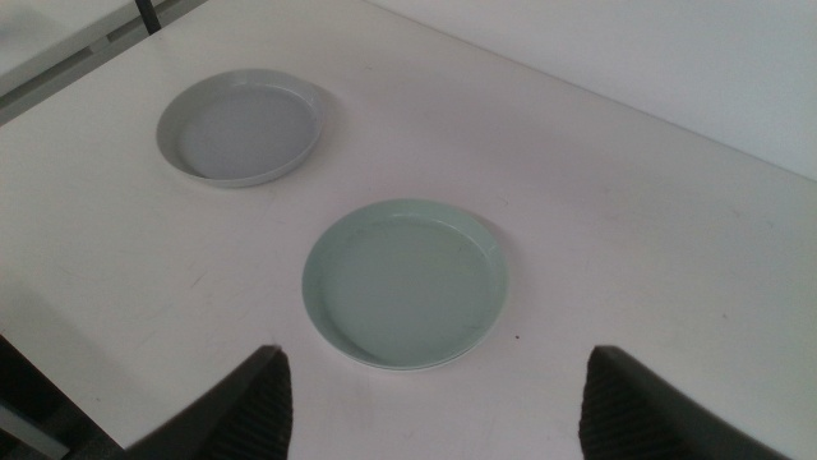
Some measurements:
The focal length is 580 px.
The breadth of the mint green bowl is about 182 mm.
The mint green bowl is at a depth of 533 mm.
